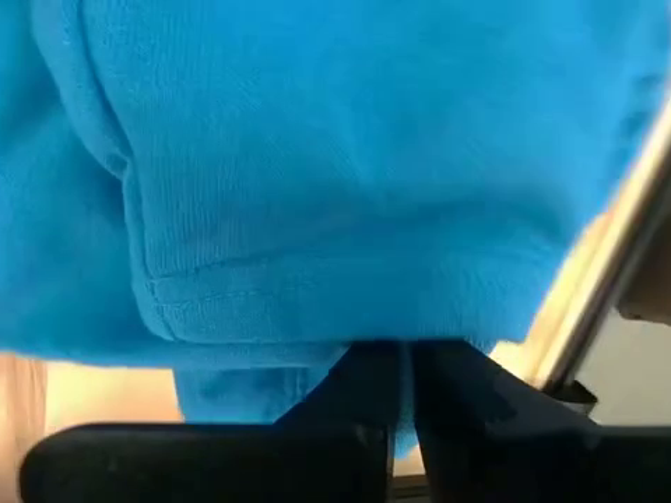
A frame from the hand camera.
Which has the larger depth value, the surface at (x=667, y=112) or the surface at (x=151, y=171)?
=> the surface at (x=667, y=112)
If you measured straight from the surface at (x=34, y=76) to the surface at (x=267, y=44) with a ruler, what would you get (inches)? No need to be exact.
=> 2 inches
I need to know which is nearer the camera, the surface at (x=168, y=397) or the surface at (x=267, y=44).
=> the surface at (x=267, y=44)
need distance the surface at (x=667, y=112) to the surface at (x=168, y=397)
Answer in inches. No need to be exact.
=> 9 inches
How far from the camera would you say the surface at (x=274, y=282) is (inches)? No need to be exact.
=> 4 inches
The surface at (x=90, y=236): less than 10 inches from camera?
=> yes
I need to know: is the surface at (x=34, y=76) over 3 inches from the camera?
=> yes
